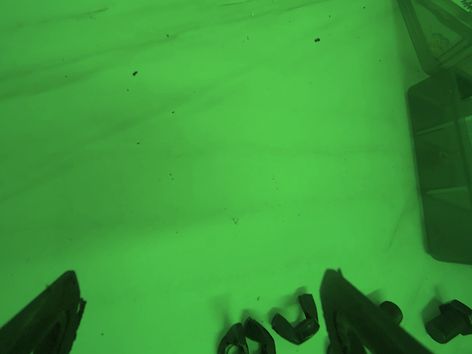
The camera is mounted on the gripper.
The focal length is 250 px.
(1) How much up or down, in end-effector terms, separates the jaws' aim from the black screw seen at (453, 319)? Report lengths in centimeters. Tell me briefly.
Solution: Roughly 13.8 centimetres down.
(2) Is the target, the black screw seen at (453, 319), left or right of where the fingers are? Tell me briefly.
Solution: Going by the photo, right.
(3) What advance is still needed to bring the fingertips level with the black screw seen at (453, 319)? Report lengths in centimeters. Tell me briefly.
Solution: 6.6 centimetres in the pointing direction.
